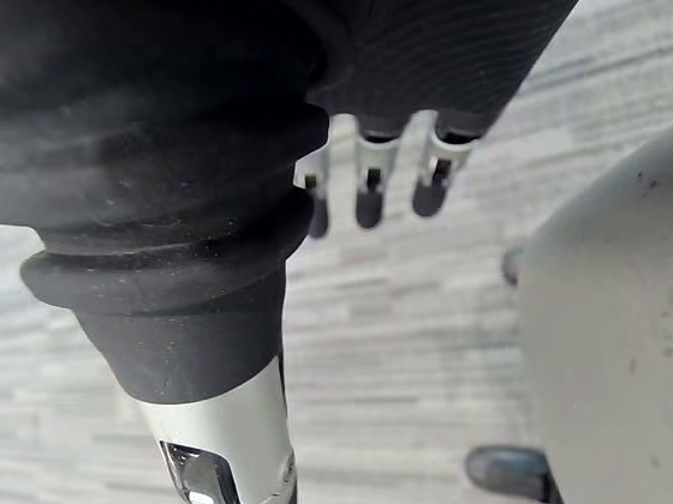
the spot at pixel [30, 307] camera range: 1.029 m
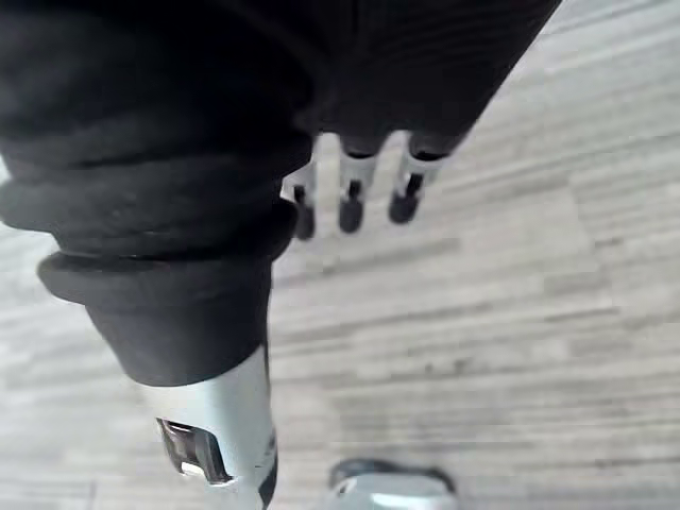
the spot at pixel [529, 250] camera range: 0.521 m
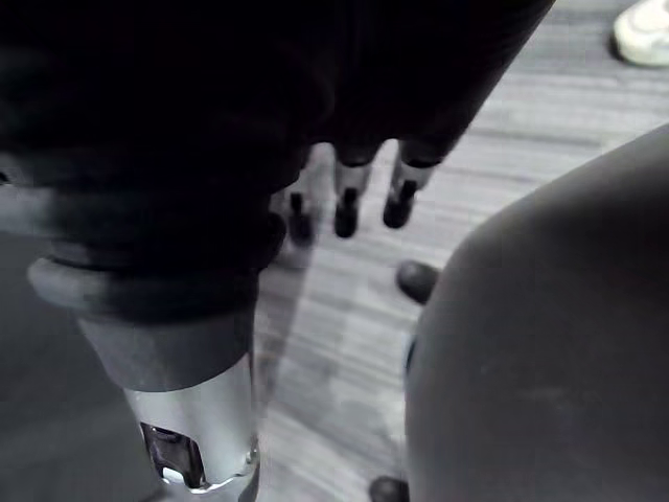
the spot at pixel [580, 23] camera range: 0.499 m
